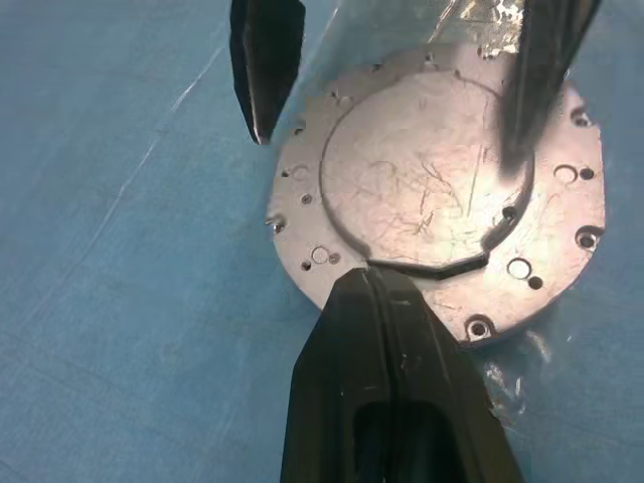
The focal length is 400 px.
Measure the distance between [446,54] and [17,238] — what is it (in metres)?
0.216

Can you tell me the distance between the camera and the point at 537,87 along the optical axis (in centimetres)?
9.0

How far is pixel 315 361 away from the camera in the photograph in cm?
6.6

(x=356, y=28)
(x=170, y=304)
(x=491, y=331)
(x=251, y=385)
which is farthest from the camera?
(x=356, y=28)

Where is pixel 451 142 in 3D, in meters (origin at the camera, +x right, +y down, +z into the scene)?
(0.036, -0.030, 0.112)

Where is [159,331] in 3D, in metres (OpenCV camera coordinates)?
(-0.065, 0.034, 0.156)

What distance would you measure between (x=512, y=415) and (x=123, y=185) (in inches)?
7.44

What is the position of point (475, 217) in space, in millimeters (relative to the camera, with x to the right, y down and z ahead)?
(40, -7, 103)

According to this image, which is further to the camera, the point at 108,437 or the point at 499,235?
the point at 108,437

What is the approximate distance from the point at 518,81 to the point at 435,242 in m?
0.043

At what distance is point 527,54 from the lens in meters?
0.088

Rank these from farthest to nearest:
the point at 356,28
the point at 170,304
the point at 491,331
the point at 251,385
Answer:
the point at 356,28 > the point at 170,304 > the point at 251,385 > the point at 491,331

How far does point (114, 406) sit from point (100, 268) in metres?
0.061

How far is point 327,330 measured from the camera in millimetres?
71

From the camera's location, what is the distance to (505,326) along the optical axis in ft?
0.317

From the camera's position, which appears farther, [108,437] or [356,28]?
[356,28]

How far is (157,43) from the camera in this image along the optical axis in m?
0.228

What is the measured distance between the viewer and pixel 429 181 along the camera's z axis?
0.359 ft

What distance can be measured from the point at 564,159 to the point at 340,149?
6.2 centimetres

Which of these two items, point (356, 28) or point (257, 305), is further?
point (356, 28)

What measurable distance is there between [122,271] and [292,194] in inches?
3.78

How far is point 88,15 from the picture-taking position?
26.0 centimetres

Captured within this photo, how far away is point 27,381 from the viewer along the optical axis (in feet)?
0.537
